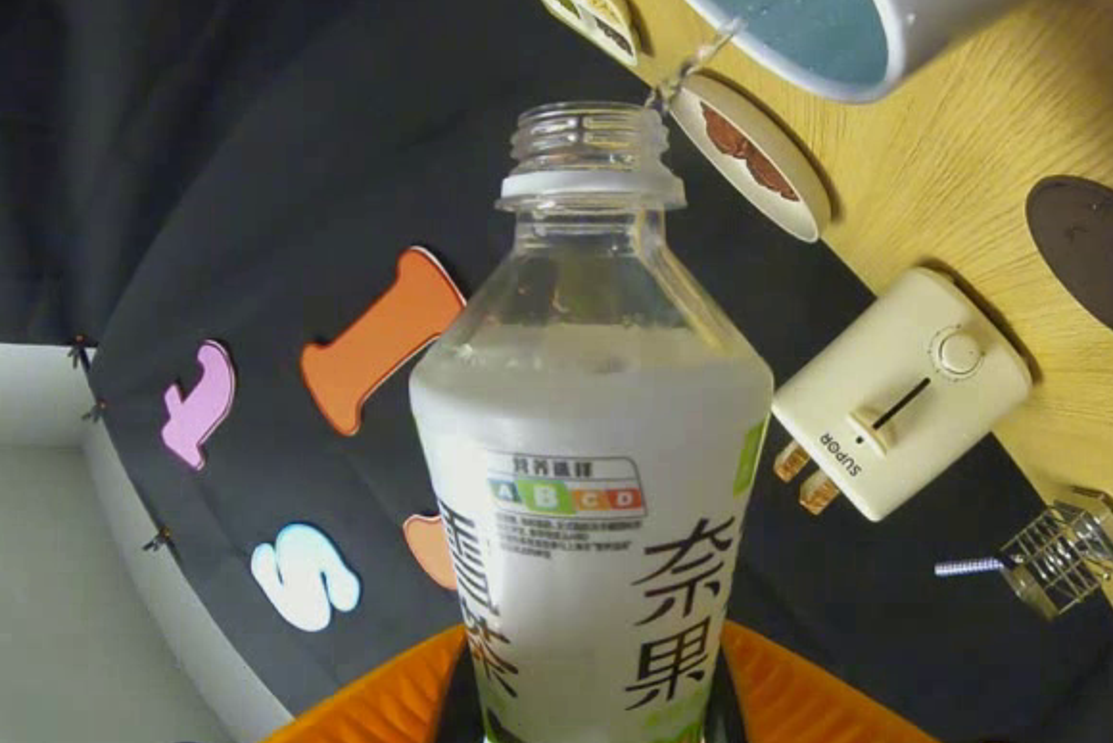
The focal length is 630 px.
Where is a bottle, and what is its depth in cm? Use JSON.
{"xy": [592, 386], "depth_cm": 8.0}
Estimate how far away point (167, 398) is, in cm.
105.4
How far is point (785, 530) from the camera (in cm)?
64.7
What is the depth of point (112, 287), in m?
1.131
